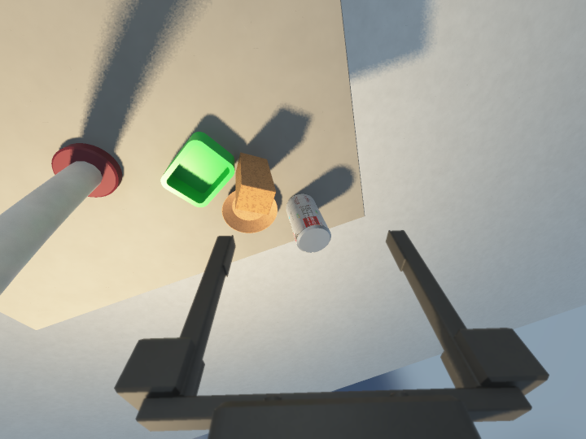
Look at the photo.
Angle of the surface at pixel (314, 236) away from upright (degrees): 90 deg
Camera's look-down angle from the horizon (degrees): 53 deg
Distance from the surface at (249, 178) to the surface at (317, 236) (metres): 0.16 meters
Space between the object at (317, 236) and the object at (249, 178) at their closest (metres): 0.08 meters
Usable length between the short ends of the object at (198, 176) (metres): 0.09 meters
